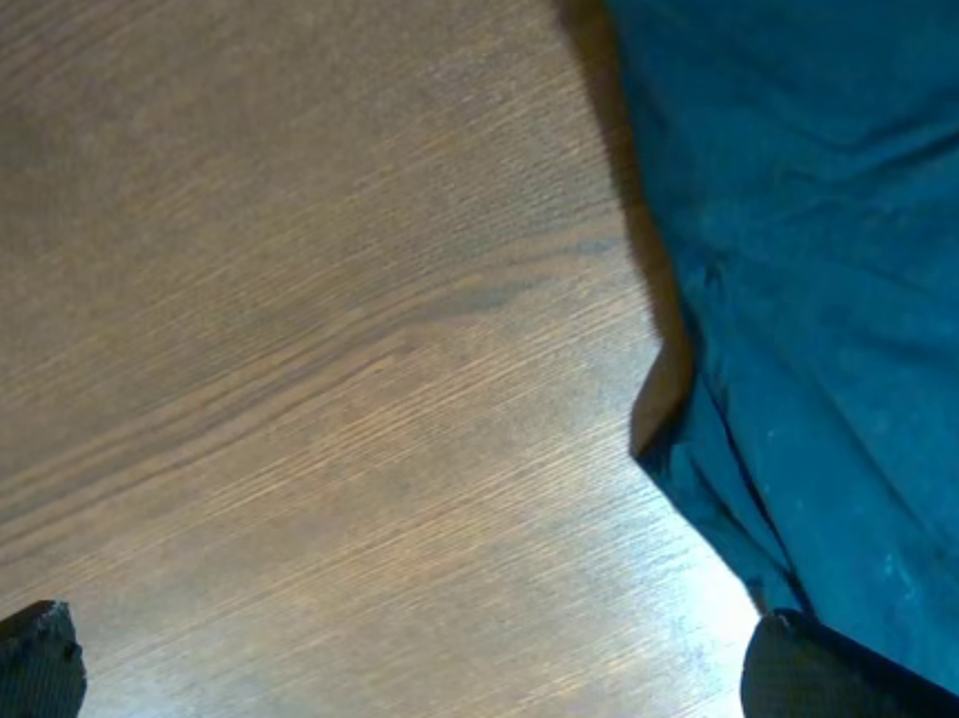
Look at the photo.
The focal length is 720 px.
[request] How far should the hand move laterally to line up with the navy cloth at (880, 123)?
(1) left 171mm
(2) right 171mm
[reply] (2)
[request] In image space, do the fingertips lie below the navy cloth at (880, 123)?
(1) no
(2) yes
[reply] (2)
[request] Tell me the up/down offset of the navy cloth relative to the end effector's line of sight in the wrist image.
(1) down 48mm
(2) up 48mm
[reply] (2)
